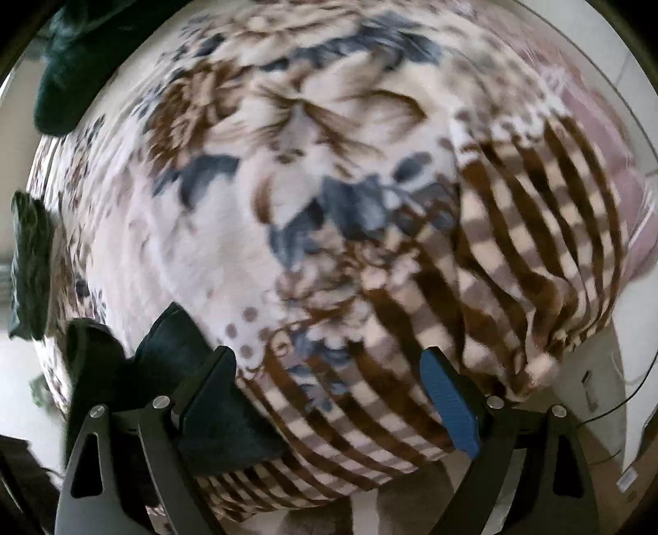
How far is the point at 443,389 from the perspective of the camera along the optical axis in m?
0.09

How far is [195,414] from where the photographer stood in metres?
0.07

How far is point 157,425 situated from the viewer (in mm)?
55

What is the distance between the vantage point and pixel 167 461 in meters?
0.04

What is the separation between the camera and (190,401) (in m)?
0.07

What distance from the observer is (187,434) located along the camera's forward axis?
0.06m

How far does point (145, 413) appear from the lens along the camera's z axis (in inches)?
2.31
